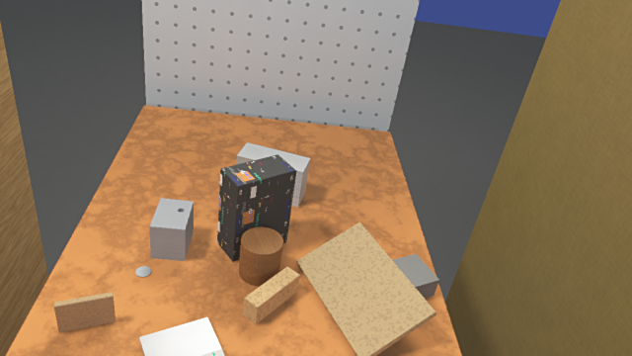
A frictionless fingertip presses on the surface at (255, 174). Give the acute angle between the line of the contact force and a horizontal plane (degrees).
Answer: 90
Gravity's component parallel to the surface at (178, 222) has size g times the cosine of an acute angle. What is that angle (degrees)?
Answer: 90
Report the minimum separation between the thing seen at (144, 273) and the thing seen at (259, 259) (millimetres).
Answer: 111
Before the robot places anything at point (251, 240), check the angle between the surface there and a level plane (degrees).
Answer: 0
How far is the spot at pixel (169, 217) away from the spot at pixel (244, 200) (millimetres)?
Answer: 107
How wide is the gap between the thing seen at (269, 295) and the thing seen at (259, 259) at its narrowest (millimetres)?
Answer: 11
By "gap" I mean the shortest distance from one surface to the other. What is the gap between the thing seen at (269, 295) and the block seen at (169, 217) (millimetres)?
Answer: 119
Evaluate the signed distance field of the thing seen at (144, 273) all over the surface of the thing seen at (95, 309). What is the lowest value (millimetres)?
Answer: 67
